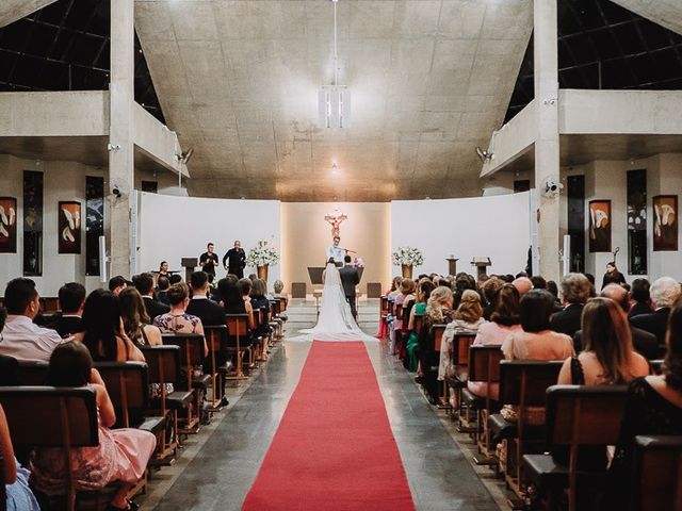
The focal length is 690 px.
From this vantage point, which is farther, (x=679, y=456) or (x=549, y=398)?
(x=549, y=398)

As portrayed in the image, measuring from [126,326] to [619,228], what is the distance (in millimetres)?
15174

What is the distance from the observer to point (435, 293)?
695cm

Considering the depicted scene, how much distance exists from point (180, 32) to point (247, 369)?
945 cm

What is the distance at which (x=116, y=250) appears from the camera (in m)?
13.6

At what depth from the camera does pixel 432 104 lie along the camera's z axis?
1708cm

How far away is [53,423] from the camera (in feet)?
9.48

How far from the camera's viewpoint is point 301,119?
17.5 meters

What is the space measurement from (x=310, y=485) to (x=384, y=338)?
324 inches

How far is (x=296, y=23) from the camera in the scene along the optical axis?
15.2 meters

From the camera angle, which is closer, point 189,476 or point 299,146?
point 189,476

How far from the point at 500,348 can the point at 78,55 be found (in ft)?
46.5

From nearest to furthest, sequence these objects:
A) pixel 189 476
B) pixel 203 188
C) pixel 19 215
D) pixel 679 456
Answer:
pixel 679 456 < pixel 189 476 < pixel 19 215 < pixel 203 188

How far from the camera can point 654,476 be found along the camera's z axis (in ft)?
6.88

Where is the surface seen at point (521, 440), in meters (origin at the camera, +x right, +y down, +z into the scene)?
(1.01, 1.03, 3.84)

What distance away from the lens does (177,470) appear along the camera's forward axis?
15.1 feet

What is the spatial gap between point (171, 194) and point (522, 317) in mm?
17098

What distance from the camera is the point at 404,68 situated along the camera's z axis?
53.0 feet

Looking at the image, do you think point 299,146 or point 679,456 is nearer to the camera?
point 679,456

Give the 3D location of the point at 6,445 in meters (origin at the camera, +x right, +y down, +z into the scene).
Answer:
(-1.14, 0.65, 2.34)

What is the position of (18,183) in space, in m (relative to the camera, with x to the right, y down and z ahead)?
(-7.80, -1.74, 16.64)

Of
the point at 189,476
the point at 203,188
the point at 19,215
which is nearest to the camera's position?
the point at 189,476

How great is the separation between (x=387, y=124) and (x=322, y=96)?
376 cm
